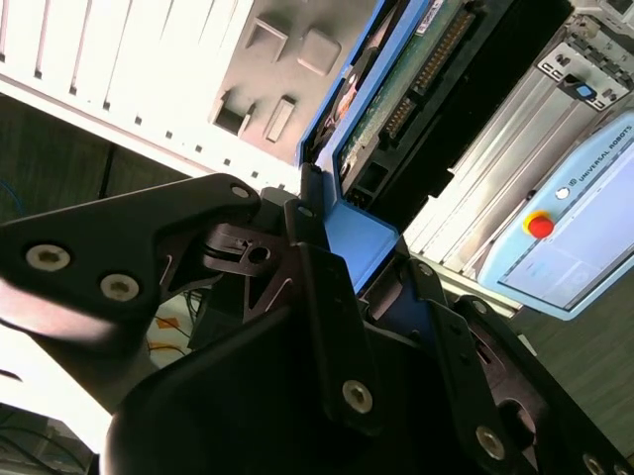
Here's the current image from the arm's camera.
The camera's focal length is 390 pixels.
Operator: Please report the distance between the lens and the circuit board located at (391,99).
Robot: 13.4 centimetres.
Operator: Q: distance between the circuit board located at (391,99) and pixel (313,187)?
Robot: 4.1 centimetres.
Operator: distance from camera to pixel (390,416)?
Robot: 7.5 centimetres.
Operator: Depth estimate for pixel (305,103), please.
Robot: 47.2 centimetres.
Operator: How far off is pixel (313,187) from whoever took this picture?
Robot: 14.7 centimetres.
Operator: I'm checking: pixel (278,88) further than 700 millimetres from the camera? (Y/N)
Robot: N.
